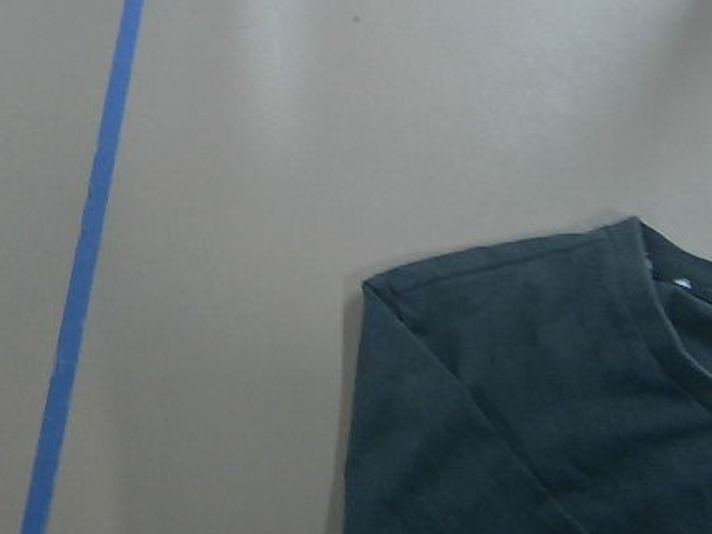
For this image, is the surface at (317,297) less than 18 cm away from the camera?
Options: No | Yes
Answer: No
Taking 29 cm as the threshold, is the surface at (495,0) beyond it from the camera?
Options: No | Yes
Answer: Yes
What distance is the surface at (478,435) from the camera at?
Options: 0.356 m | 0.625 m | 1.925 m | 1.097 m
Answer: 0.356 m
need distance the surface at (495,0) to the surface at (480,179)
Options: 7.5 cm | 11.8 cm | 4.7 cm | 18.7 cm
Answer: 11.8 cm
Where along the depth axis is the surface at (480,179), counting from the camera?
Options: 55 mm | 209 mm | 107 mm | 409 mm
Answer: 409 mm
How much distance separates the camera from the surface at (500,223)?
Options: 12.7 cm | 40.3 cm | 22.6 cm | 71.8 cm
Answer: 40.3 cm
